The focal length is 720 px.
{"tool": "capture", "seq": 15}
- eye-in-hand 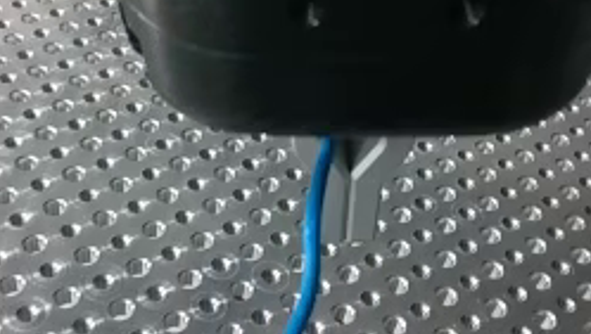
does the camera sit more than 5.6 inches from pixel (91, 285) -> Yes
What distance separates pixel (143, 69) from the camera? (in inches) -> 14.3
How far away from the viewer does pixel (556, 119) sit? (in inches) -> 15.6
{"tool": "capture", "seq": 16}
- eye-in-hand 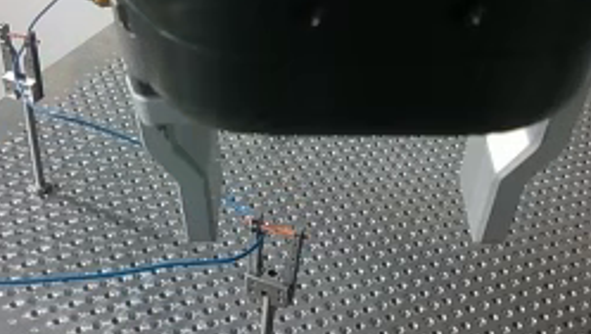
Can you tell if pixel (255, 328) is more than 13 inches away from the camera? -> Yes
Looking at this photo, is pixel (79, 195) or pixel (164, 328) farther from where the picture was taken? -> pixel (79, 195)
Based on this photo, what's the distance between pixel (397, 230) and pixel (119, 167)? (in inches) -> 11.2
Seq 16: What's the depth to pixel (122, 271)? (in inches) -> 23.5
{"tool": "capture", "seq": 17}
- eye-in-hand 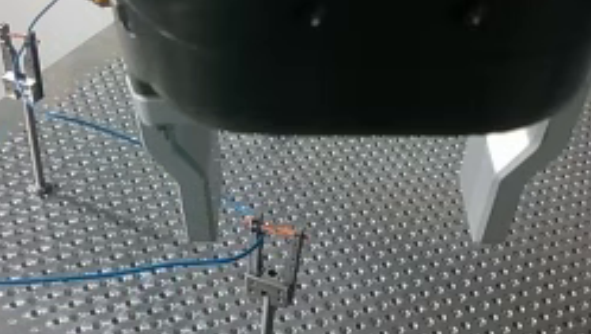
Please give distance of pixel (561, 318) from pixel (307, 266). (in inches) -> 8.8
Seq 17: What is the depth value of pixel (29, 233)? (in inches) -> 25.3
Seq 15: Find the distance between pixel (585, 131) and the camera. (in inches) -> 15.3
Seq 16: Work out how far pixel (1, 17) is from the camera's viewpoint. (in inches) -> 77.4
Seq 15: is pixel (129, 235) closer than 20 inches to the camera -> Yes
